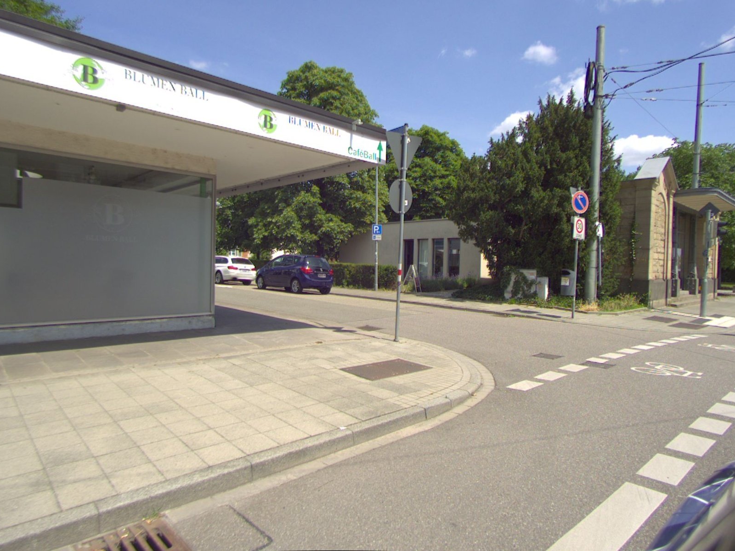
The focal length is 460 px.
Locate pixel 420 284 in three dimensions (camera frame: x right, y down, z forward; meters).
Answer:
(2.22, 0.38, 19.50)

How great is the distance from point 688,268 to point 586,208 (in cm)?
1232

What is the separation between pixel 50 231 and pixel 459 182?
14.5 meters

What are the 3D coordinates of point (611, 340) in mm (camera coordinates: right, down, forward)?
(4564, 1169, 8935)

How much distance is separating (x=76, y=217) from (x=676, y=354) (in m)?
9.74

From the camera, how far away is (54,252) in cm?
645

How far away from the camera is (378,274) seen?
68.8 ft

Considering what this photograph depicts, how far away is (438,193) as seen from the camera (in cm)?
3524

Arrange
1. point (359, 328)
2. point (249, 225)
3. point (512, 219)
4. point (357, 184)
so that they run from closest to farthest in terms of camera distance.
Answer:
point (359, 328)
point (512, 219)
point (357, 184)
point (249, 225)

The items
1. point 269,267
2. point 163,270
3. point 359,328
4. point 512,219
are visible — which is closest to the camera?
point 163,270

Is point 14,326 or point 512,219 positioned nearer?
point 14,326

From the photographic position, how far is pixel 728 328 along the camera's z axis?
41.0ft

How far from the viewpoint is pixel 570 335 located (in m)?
9.34

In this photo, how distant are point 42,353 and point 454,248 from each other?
2599 cm

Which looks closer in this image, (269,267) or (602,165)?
(602,165)

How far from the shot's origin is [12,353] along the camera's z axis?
217 inches

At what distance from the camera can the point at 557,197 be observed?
577 inches

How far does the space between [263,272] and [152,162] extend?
1279cm

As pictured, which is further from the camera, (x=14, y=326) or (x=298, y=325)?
(x=298, y=325)

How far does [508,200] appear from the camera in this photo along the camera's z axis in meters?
16.1

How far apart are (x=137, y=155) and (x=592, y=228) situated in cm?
1339

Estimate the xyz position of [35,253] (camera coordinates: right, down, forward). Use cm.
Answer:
(-482, -31, 629)

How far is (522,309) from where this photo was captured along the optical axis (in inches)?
552
